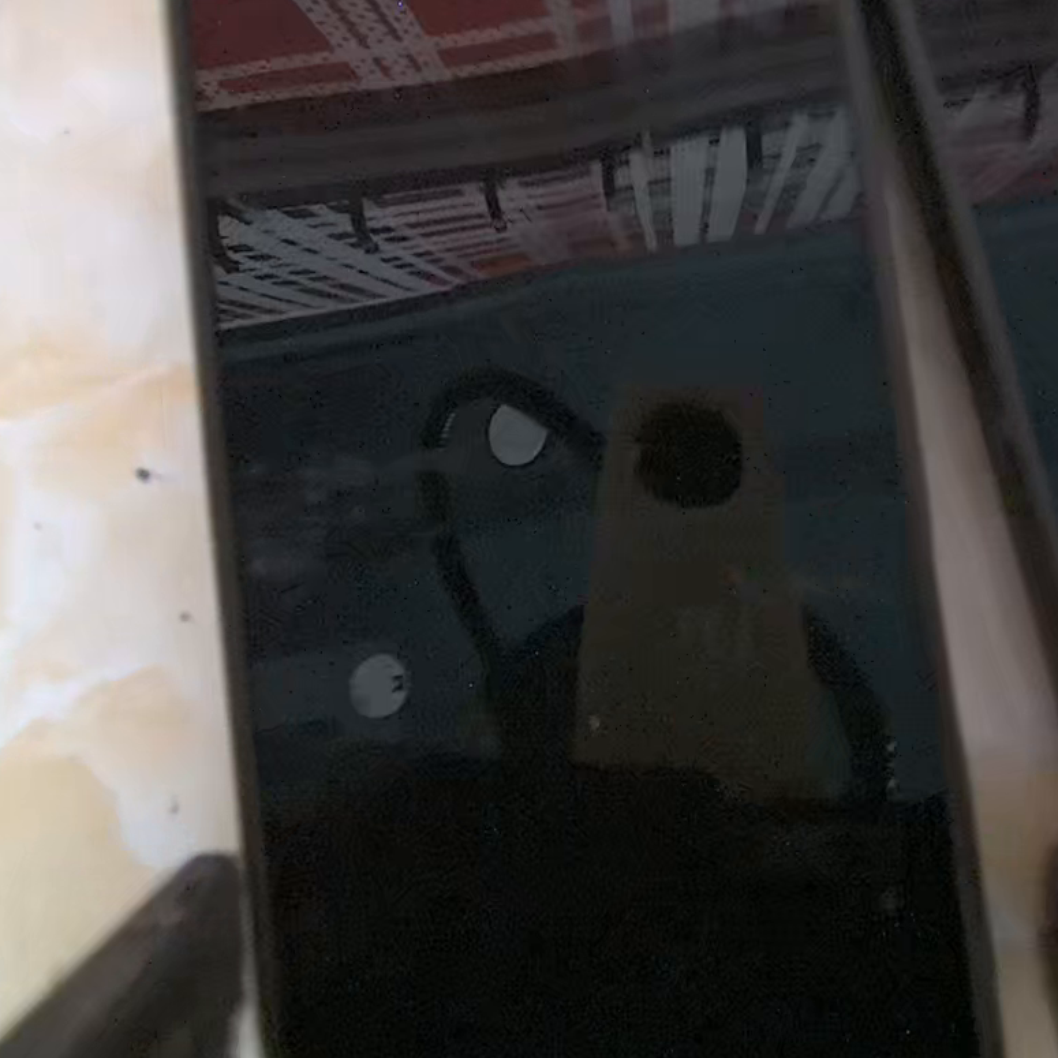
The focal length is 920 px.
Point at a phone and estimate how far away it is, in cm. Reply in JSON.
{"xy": [609, 808], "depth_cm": 9.6}
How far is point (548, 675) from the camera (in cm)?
9.8
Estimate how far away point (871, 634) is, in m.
0.096
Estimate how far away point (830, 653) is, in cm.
9.6
